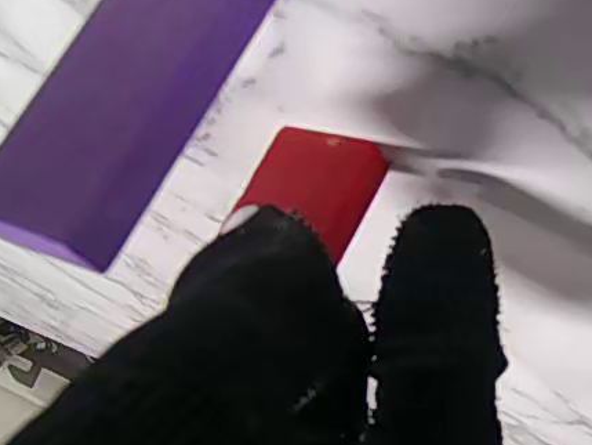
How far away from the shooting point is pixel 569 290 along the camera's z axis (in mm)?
129

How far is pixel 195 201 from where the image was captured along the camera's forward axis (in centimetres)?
19.2

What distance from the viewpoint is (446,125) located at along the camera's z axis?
10.6cm

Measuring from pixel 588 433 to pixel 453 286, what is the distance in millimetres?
124

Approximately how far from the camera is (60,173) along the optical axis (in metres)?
0.087

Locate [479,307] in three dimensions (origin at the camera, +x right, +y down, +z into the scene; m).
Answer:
(0.025, 0.011, 0.099)

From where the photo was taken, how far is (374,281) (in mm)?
172

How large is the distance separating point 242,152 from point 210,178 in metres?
0.023

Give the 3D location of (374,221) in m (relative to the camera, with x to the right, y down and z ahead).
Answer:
(0.016, 0.000, 0.146)

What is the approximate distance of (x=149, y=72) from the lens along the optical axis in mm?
89

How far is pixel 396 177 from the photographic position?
12.7 centimetres

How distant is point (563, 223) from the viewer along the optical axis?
4.38 inches

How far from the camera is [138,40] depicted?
0.305ft

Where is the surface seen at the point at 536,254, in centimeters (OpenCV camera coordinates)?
(4.1, 0.5, 12.4)

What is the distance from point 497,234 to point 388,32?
0.144 feet
